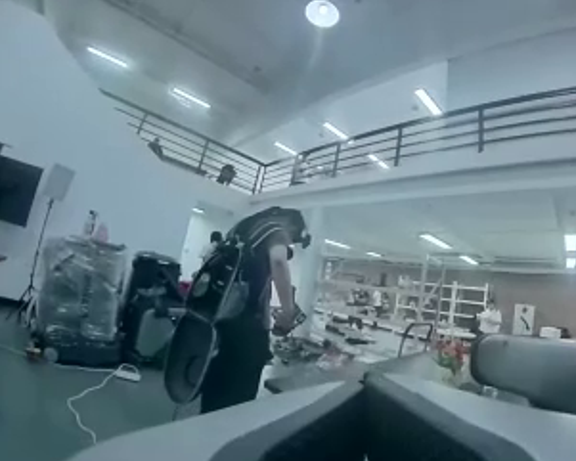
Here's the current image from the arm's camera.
nearest to cam (point <150, 263>|point <154, 25>) ... Point <150, 263>.
point <532, 79>/point <301, 201> farther from lens ... Point <301, 201>.
point <534, 41> distance from viewpoint ... 2.7m.
point <307, 25> z distance from camera ... 5.1m.
distance camera to point <385, 62> ... 4.5m.
